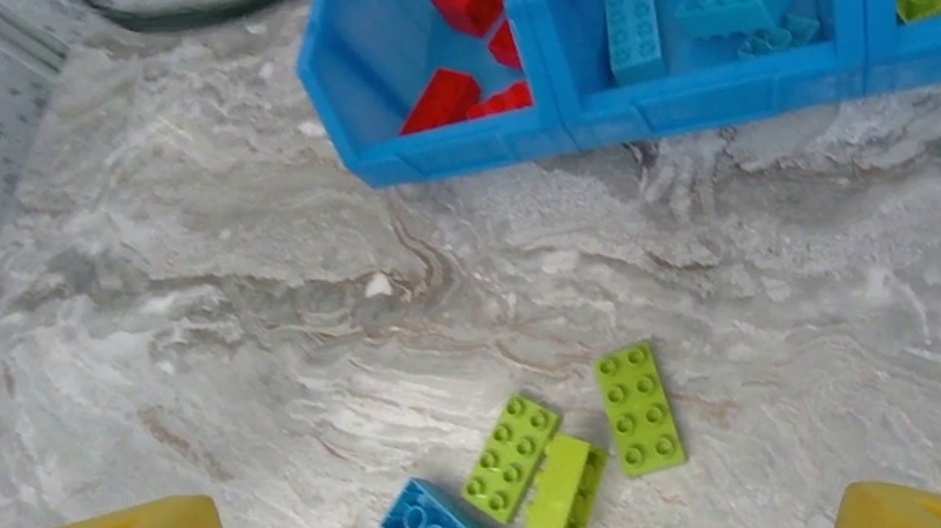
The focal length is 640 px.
Which of these two is closer to the gripper's fingertips: the red lego at pixel (452, 93) or the lime green lego at pixel (496, 486)? -> the lime green lego
Given that the lime green lego at pixel (496, 486) won't move, must the studs-up lime brick at pixel (647, 441) go left or right to reach it? -> left
To drag the red lego at pixel (452, 93) across to the studs-up lime brick at pixel (647, 441), does it go up or down in the image? -> down
